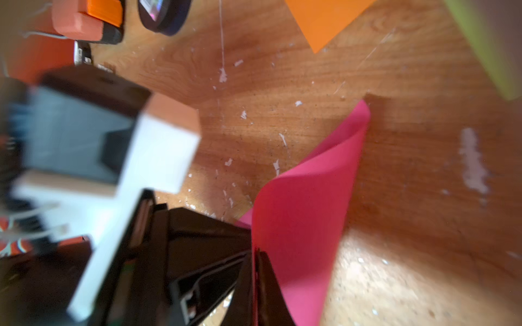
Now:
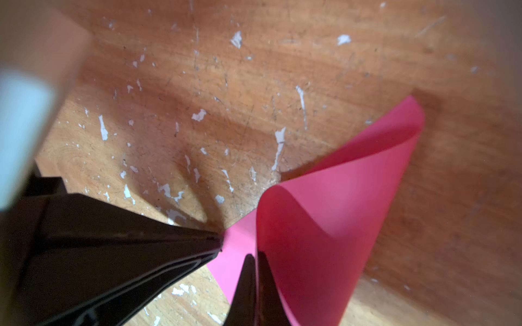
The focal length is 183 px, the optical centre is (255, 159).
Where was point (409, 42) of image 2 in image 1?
[332, 97]
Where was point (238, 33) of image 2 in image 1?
[244, 111]
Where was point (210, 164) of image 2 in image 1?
[238, 192]
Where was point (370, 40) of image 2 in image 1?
[312, 100]
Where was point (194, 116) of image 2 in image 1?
[226, 163]
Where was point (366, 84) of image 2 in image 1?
[316, 124]
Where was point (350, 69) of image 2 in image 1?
[305, 117]
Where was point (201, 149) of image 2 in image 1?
[232, 184]
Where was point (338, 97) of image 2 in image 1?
[303, 134]
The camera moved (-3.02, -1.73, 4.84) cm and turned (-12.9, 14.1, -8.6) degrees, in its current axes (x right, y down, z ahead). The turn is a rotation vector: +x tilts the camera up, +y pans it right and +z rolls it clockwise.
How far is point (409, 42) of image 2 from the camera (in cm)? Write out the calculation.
In image 1: (332, 97)
Lens distortion: small, but non-square pixels can throw off triangulation
Estimated depth: about 6.8 cm
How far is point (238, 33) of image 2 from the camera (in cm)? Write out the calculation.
In image 1: (244, 111)
Lens distortion: small, but non-square pixels can throw off triangulation
Estimated depth: about 9.4 cm
